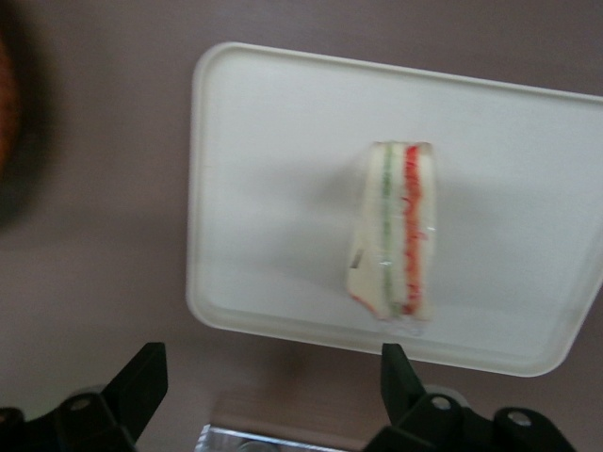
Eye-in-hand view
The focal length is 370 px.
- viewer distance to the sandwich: 27 cm.
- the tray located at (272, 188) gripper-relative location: Left: 2 cm, up: 6 cm, forward: 18 cm.
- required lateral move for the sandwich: Right.
